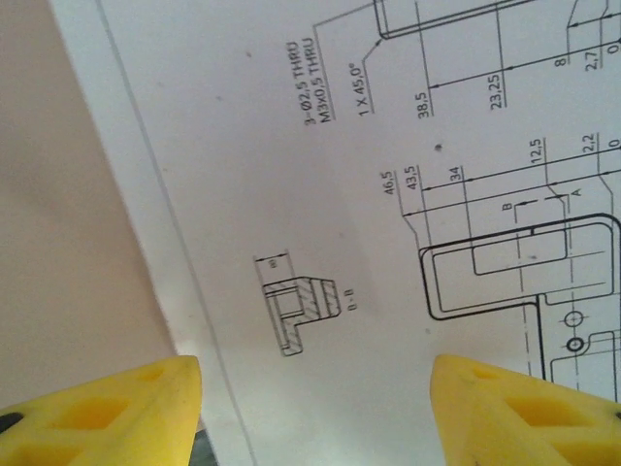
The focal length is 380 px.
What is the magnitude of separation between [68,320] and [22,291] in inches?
0.59

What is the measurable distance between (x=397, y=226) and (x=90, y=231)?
80 mm

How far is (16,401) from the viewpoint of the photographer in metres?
0.12

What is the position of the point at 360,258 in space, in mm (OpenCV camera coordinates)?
(11, 7, 95)

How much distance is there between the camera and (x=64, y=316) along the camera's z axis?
4.27 inches

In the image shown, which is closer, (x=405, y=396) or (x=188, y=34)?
(x=188, y=34)

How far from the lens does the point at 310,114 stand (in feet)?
0.28

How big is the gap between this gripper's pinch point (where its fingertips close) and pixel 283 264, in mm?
28

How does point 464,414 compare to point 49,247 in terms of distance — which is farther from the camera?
point 49,247

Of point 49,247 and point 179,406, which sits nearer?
point 179,406

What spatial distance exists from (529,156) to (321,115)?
0.05 metres

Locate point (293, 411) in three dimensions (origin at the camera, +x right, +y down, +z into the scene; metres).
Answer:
(-0.006, 0.053, 0.110)

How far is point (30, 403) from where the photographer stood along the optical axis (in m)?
0.07

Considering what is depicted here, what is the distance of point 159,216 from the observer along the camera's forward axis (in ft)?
0.32

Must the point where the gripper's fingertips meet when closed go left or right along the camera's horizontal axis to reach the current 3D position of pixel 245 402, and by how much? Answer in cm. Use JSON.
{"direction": "left", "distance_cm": 2.1}

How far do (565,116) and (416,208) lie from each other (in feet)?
0.12

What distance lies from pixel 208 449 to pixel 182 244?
6.8 centimetres

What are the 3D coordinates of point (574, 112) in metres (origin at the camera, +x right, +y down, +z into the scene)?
(0.056, -0.025, 0.081)

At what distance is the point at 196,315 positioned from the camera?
0.342 ft

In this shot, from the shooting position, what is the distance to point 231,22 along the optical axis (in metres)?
0.08

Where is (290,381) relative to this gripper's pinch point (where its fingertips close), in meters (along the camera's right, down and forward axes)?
(-0.007, 0.008, 0.014)

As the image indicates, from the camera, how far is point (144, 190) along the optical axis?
95mm

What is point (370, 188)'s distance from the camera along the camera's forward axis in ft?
0.29

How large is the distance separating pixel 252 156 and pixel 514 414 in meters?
0.07

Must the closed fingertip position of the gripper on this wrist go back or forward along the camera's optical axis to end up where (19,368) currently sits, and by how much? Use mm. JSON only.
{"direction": "forward", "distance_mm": 22}
